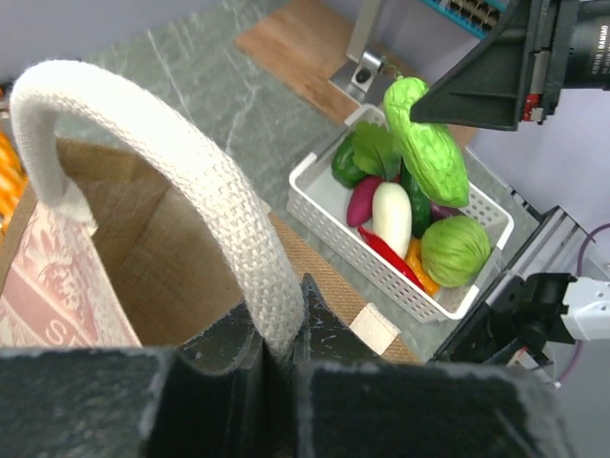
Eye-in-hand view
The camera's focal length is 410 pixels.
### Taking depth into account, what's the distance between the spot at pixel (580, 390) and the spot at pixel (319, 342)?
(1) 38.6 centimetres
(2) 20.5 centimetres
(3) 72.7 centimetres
3

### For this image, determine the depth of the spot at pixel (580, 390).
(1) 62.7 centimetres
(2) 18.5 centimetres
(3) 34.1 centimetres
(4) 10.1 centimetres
1

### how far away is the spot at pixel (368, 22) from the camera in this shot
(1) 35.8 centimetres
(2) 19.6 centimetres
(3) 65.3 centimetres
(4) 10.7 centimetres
3

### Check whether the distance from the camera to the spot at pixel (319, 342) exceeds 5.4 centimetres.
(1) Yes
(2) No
1

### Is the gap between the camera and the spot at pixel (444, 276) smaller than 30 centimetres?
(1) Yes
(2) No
2

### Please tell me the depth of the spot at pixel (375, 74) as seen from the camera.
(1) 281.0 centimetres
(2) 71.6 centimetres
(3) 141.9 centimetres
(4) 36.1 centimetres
2

